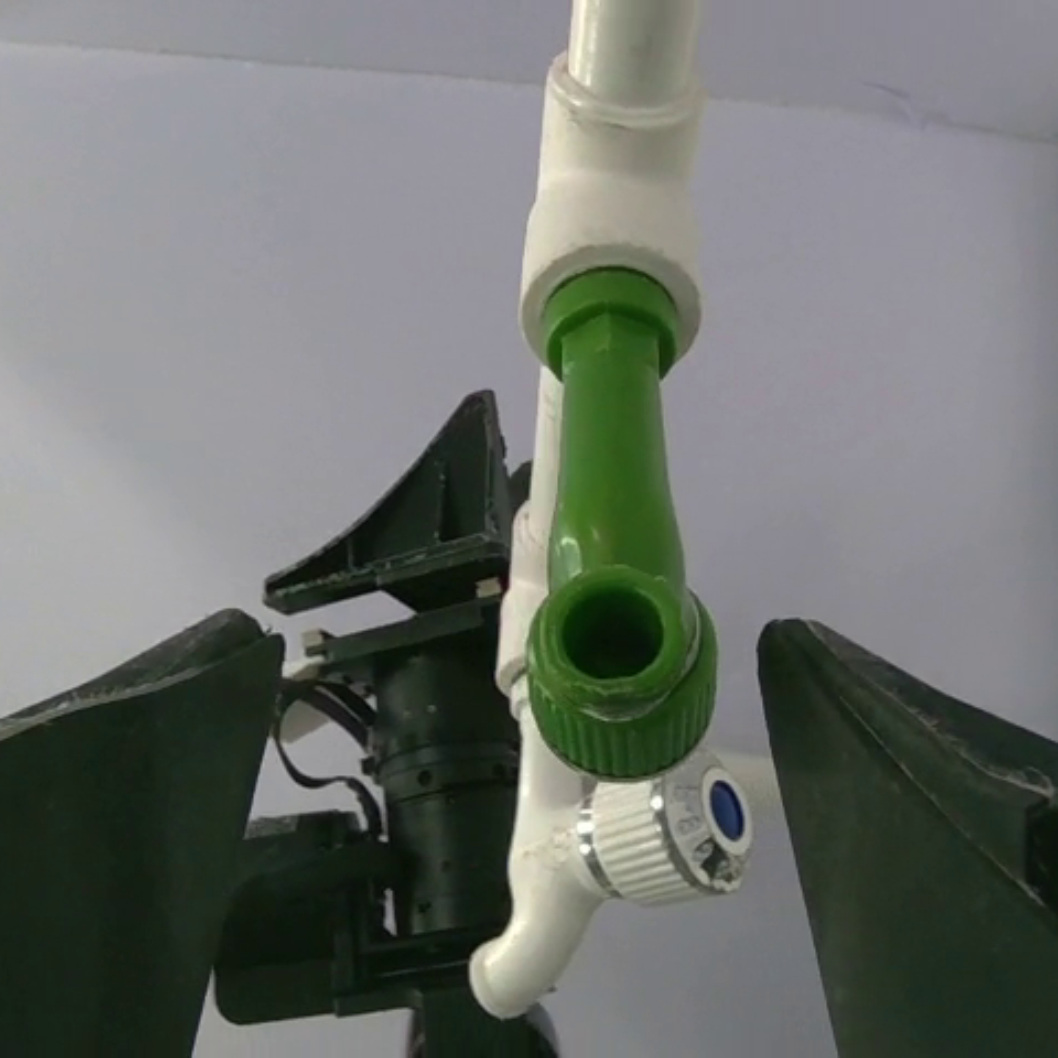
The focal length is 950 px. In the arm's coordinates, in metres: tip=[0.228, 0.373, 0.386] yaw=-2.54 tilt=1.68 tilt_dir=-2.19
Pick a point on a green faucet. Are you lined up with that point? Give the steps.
Green faucet: pixel (609, 552)
Where the gripper would land if lowered vertically: (640, 656)
Gap right in the picture ≈ 0.015 m (measured parallel to the ground, though from here the point appears left of the landing spot)
Gap up in the picture ≈ -0.005 m (measured parallel to the ground, though from here the point appears above the landing spot)
Picture right, in the arm's axes = (cos(yaw), sin(yaw)) = (cos(-2.54), sin(-2.54)) = (-0.824, -0.566)
Picture up, in the arm's axes = (-sin(yaw), cos(yaw)) = (0.566, -0.824)
Move = gap right × picture right + gap up × picture up = 0.015 × (-0.824, -0.566) + (-0.005) × (0.566, -0.824) = (-0.015, -0.004) m
Target = tip + move = (0.228, 0.373) + (-0.015, -0.004) = (0.213, 0.369) m
Length of the move = √((-0.015)² + (-0.004)²) = 0.016 m
Lined up (within 0.02 m)? 0.016 < 0.02, so yes
